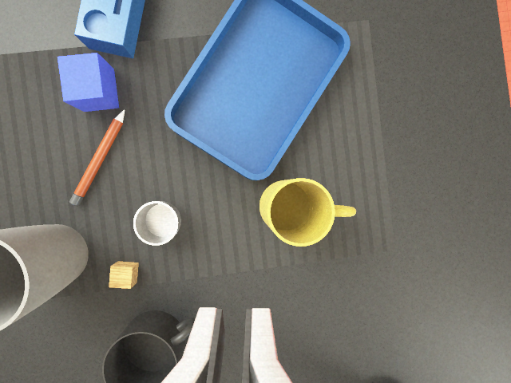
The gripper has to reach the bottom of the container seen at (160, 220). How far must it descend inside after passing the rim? 0.035 m.
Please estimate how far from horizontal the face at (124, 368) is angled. 89°.
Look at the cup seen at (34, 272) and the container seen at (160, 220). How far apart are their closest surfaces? 0.071 m.
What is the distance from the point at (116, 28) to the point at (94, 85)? 0.074 m.
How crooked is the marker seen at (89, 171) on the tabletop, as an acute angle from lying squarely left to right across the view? 62°.
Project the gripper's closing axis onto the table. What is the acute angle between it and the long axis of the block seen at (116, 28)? 79°.
